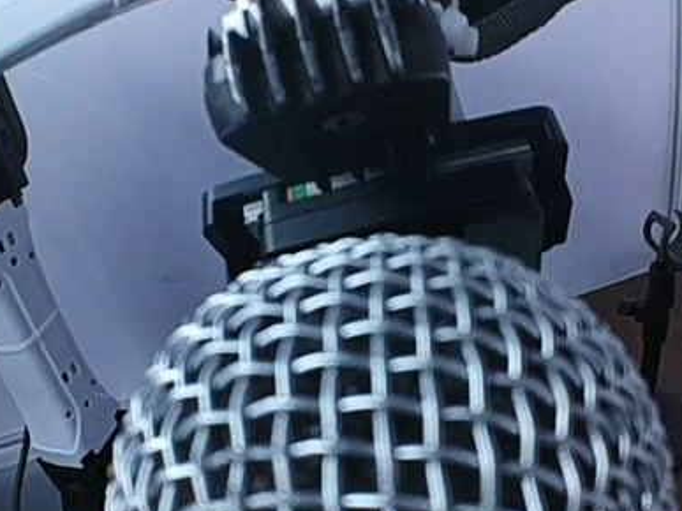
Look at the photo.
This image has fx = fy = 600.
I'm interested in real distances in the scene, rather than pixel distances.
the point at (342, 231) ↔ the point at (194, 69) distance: 47.0 cm
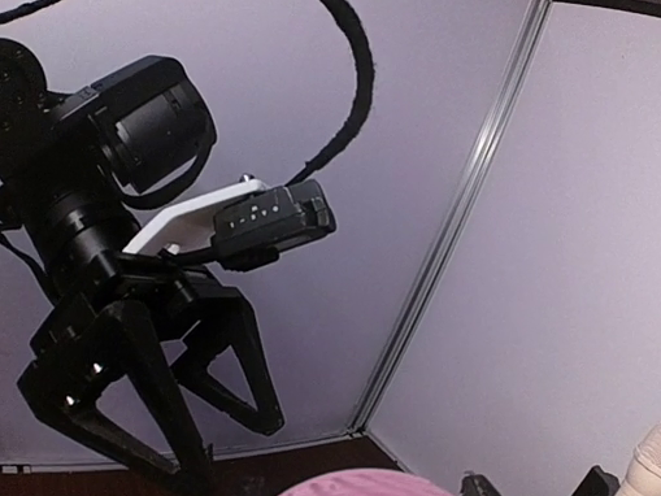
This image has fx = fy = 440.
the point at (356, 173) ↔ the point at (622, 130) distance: 43.1 cm
